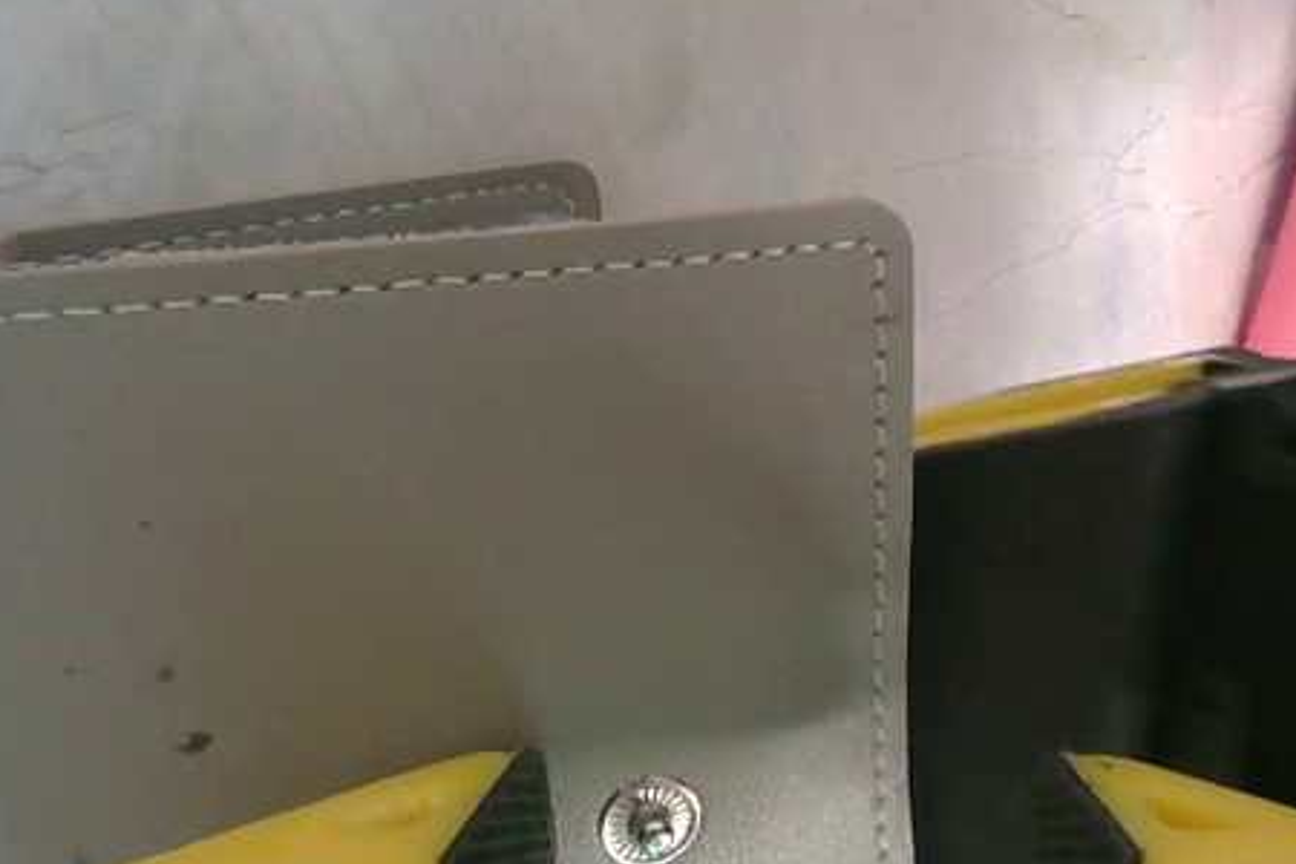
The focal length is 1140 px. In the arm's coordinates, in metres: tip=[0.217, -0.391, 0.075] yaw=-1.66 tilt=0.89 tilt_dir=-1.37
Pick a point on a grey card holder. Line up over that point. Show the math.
Grey card holder: pixel (260, 528)
Where the gripper would land: (698, 767)
Gap right in the image ≈ -0.028 m
Gap up in the image ≈ 0.026 m
Image right, in the arm's axes = (cos(yaw), sin(yaw)) = (cos(-1.66), sin(-1.66)) = (-0.089, -0.996)
Image up, in the arm's axes = (-sin(yaw), cos(yaw)) = (0.996, -0.089)
Move = gap right * image right + gap up * image up = -0.028 * (-0.089, -0.996) + 0.026 * (0.996, -0.089) = (0.028, 0.026) m
Target = tip + move = (0.217, -0.391) + (0.028, 0.026) = (0.245, -0.365) m
Length of the move = sqrt(0.028^2 + 0.026^2) = 0.038 m
Lined up to begin with (within 0.02 m)? 0.038 >= 0.02, so no
